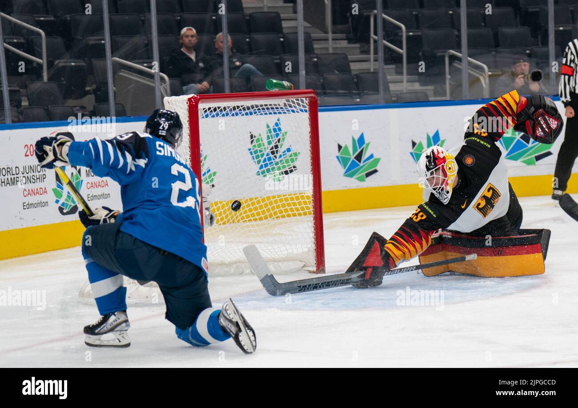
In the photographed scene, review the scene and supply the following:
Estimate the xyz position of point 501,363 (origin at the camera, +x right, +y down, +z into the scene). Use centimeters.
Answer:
(69, 52, 517)

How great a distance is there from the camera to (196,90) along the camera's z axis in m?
13.3

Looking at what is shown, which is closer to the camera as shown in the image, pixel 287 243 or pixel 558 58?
pixel 287 243

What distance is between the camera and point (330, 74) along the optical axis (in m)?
14.4

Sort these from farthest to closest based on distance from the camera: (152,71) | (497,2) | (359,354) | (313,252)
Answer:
(497,2), (152,71), (313,252), (359,354)

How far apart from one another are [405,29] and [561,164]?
413 centimetres

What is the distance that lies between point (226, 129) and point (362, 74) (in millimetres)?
4792

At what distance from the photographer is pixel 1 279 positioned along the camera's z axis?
355 inches

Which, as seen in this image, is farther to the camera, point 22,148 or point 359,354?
point 22,148

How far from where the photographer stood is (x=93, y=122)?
38.3 ft

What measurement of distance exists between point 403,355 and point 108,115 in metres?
6.97

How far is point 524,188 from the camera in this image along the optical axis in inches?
562

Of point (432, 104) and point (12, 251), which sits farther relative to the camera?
point (432, 104)

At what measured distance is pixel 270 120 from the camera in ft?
34.0

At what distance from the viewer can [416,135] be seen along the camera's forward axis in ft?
45.1

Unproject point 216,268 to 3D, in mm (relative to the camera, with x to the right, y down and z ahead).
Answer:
(-406, 365, 8922)

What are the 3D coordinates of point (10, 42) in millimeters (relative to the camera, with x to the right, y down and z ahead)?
(-1974, -1139, 11234)

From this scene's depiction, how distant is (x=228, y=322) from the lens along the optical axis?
546 centimetres

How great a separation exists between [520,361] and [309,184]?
6225mm

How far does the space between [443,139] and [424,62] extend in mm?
1280

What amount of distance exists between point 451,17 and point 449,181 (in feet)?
24.4

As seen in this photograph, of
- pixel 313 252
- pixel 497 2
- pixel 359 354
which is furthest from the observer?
pixel 497 2

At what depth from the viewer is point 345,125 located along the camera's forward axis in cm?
1345
